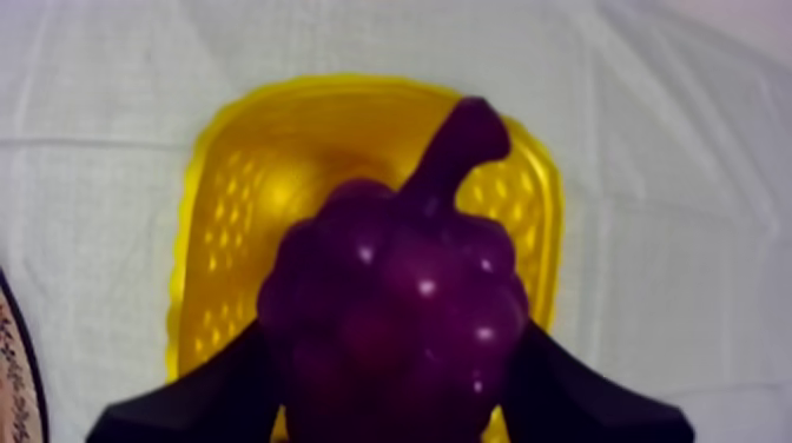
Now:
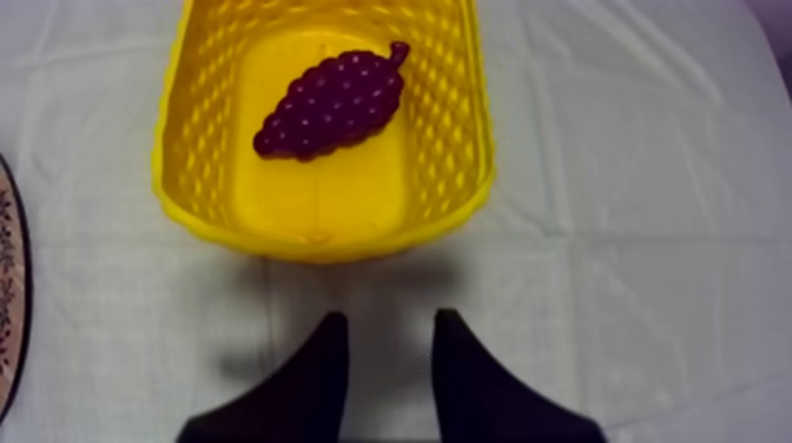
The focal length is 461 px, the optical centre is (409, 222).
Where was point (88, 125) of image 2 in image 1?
[83, 241]
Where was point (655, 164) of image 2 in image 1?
[695, 322]
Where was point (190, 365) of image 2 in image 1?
out of view
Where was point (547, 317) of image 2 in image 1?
out of view
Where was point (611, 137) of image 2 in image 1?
[660, 296]
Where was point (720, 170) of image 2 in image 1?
[756, 319]
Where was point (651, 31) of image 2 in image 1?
[735, 152]
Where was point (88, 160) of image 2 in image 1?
[88, 285]
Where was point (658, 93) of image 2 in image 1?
[722, 236]
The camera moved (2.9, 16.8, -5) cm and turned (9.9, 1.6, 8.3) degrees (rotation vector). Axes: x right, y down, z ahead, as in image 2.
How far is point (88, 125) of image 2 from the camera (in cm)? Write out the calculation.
Match in image 1: (83, 241)
Lens distortion: too large to triangulate
Depth ≈ 29.6 cm
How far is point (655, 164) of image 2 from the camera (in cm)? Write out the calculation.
Match in image 1: (695, 322)
Lens distortion: too large to triangulate
Depth ≈ 39.1 cm
